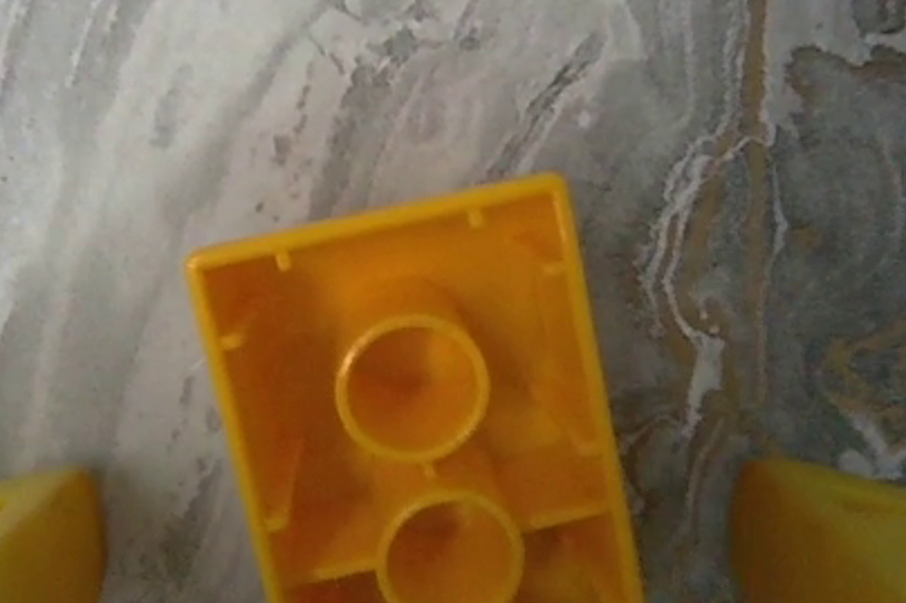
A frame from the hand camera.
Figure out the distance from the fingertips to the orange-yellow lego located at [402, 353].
Estimated at 0.023m.
